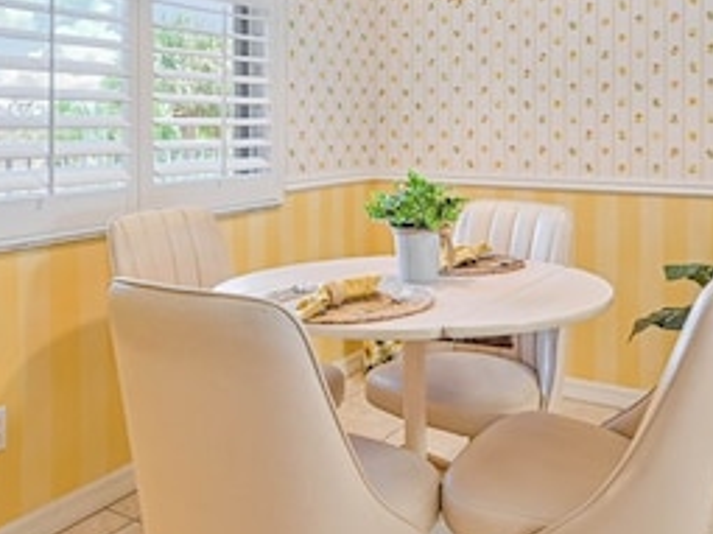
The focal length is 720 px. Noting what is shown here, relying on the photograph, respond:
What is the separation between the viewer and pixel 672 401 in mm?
1193

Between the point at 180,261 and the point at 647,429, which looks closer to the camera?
the point at 647,429

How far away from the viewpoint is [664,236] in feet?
9.55

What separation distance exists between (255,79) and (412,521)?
1.92m

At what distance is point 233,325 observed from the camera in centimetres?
110

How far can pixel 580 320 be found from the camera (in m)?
1.55

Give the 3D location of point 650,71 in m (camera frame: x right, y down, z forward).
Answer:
(1.24, -0.83, 2.83)

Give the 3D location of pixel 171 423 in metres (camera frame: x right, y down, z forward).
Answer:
(-0.29, 0.24, 1.25)

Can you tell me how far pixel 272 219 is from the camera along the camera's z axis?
120 inches

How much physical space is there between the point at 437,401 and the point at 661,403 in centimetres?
89

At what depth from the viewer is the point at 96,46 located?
218cm

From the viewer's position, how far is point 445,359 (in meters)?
2.28

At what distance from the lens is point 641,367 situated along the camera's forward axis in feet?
10.1

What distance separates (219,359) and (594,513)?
0.68m

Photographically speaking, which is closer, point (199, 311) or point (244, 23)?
point (199, 311)

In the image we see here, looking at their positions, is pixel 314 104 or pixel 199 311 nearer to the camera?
pixel 199 311

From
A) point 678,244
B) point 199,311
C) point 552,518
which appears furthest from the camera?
point 678,244

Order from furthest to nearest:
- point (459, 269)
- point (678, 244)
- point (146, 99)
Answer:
point (678, 244) > point (146, 99) > point (459, 269)

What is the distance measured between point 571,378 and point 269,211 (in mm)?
1520

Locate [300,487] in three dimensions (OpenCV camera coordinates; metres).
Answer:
(-0.08, 0.33, 1.20)

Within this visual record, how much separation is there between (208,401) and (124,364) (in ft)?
0.62

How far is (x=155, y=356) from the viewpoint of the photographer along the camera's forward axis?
1.21m

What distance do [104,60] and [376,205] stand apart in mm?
1039
